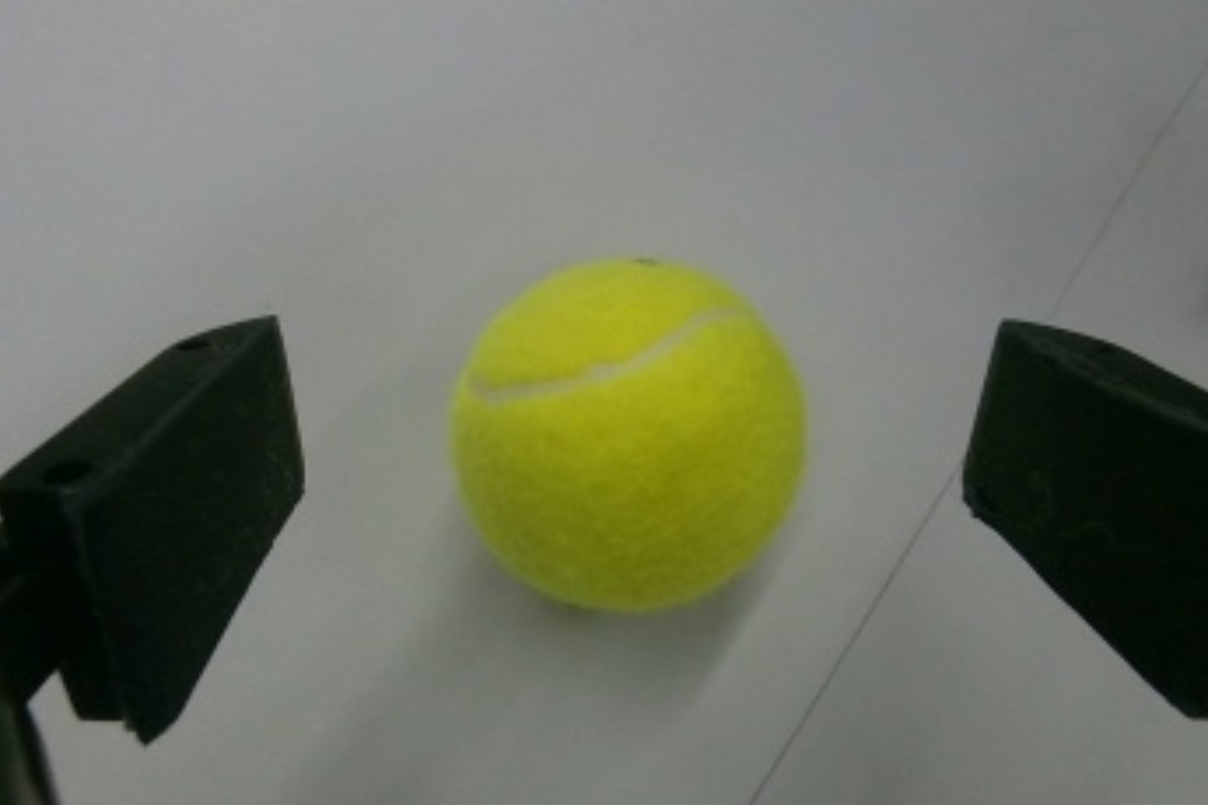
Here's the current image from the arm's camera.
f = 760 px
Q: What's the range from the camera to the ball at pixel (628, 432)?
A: Approximately 118 mm
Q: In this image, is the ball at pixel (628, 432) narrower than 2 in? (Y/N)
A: N
